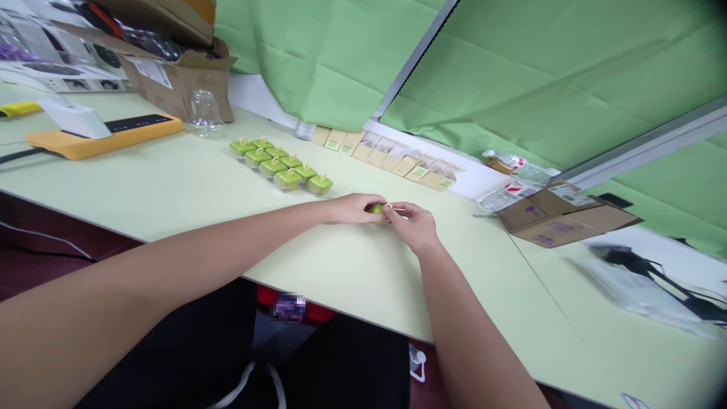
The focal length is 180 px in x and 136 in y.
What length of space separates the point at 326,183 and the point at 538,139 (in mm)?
753

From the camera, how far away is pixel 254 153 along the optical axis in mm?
346

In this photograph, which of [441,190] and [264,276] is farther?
[441,190]

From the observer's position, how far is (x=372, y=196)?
350mm

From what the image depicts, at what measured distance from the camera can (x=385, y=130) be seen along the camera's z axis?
1.945ft

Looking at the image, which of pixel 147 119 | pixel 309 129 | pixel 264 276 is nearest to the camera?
pixel 264 276

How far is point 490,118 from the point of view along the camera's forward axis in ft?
2.122

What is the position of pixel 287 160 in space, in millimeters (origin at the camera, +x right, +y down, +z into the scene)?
(-170, -129, 380)

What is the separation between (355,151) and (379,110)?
193 mm

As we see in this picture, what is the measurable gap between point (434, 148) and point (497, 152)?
0.257 metres

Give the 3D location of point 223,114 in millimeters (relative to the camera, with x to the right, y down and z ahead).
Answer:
(-374, -320, 431)

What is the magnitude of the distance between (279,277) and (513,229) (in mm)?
719

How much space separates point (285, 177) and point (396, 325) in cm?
34.8

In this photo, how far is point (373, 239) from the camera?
362mm

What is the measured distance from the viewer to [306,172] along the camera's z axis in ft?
1.221

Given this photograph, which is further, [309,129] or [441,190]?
[441,190]

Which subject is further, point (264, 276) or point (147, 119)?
point (147, 119)

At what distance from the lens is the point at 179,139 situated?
0.334m

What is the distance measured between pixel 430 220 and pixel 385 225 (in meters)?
0.099

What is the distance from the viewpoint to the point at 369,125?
1.895ft

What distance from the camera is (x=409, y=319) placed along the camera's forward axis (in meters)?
0.269

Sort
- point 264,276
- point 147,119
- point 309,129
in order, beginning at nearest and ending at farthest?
point 264,276 < point 147,119 < point 309,129

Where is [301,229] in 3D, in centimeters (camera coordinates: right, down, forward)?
(-8.8, 4.7, 24.4)
